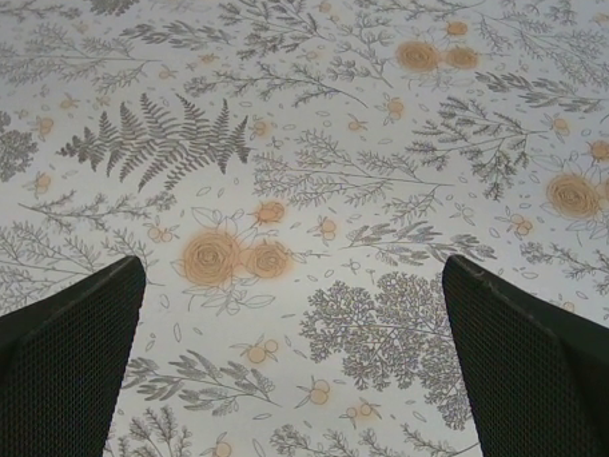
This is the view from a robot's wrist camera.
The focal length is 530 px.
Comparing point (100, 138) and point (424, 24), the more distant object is point (424, 24).
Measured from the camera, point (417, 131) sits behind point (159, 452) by 4.5 inches.
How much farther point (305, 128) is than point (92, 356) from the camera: 12.6 inches.
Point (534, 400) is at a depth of 3.7 inches.
